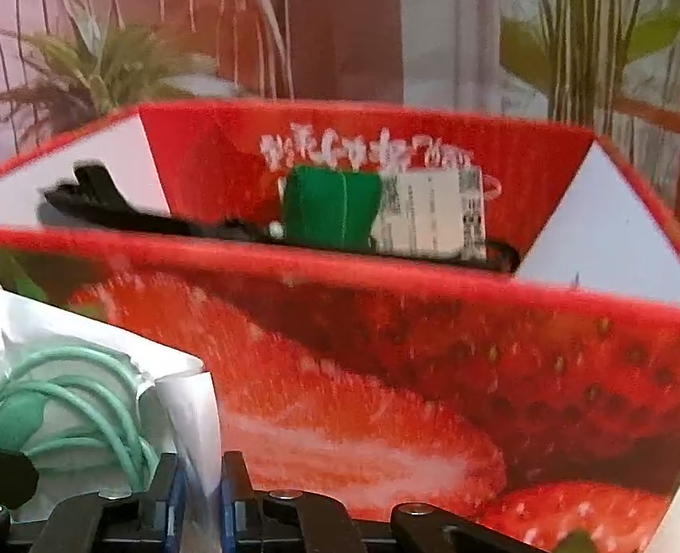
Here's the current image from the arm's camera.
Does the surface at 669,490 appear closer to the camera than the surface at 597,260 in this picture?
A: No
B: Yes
B
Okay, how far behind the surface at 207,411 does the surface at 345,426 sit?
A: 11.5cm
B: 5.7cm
B
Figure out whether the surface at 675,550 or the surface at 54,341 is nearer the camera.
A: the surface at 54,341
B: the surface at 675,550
A
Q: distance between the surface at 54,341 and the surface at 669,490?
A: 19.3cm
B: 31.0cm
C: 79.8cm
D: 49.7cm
A
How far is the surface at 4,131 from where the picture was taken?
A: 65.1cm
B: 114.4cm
A
